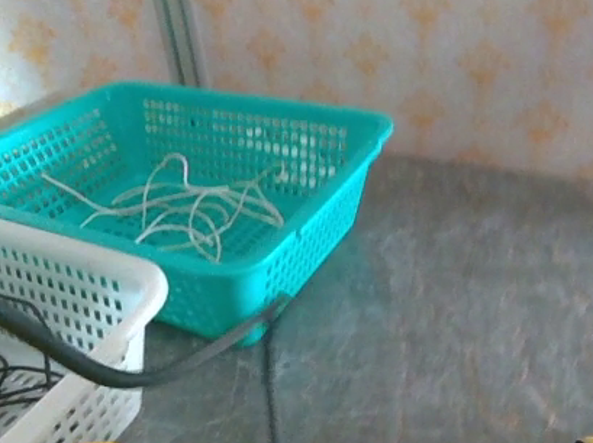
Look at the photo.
more distant: the surface at <339, 44> or the surface at <548, 207> = The surface at <339, 44>
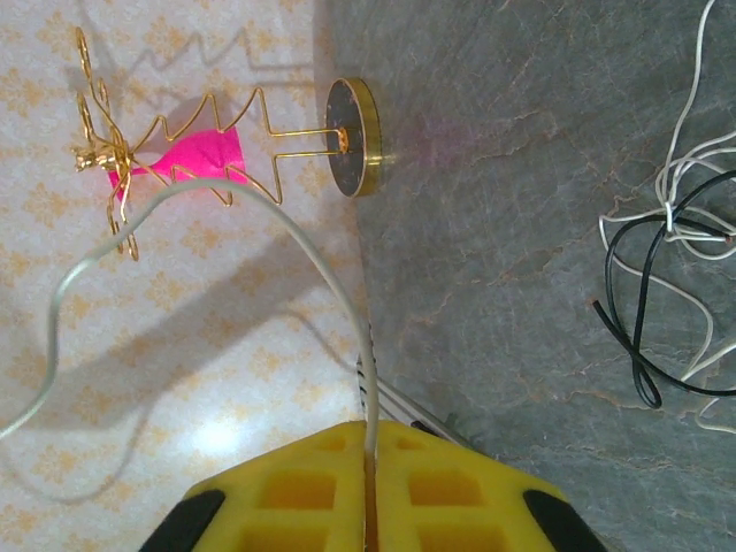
more distant: the surface at <376, 265> or the knot at <669, 227> = The surface at <376, 265>
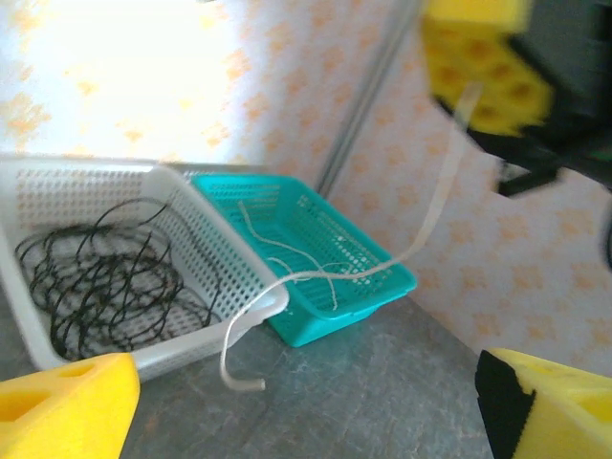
more distant: the surface at <69, 145> or the surface at <263, 38> = The surface at <263, 38>
